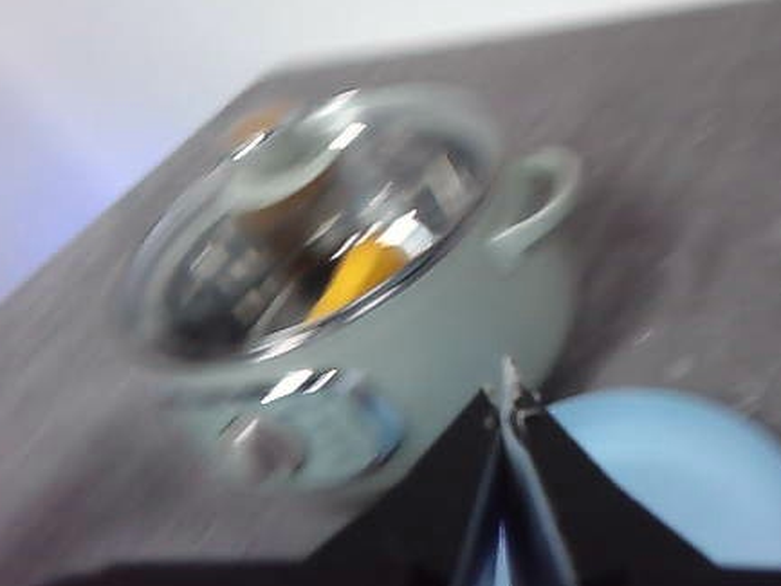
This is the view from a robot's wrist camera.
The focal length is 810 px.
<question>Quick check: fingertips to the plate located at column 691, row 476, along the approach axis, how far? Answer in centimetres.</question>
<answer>20.9 cm in the pointing direction.</answer>
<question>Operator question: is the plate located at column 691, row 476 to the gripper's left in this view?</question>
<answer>No.</answer>
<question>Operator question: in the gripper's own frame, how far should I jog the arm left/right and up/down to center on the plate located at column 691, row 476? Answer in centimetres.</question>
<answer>You'd move 9.0 cm to the right and 17.0 cm down.</answer>
